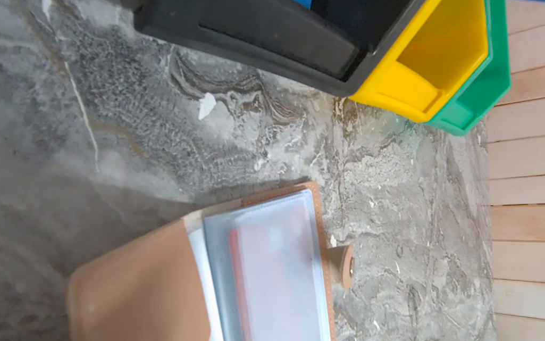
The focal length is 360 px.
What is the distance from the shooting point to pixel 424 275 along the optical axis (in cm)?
34.2

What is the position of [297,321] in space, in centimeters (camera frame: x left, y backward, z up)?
(-1.3, -17.8, -7.1)

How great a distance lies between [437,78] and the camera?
271mm

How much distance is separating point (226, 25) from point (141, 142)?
5.1 cm

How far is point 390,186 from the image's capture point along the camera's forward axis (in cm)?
29.5

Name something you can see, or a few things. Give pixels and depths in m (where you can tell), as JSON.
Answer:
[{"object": "card holder", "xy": [144, 323]}, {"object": "pale card", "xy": [277, 285], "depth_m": 0.170}]

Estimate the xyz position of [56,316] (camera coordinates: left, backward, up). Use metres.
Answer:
(0.065, -0.116, -0.042)

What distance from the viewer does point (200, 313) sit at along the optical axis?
0.13 metres

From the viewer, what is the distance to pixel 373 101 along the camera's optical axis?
21.6cm

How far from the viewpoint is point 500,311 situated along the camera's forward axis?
660 millimetres

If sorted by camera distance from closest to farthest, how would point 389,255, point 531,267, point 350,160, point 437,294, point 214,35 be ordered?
point 214,35
point 350,160
point 389,255
point 437,294
point 531,267

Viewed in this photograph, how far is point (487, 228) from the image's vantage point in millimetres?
580

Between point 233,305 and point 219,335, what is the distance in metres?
0.01

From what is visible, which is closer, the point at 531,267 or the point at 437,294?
the point at 437,294

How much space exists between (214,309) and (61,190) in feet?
0.22

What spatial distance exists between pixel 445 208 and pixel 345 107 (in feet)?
0.78

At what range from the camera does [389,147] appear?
300mm

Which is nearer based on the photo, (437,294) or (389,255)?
(389,255)
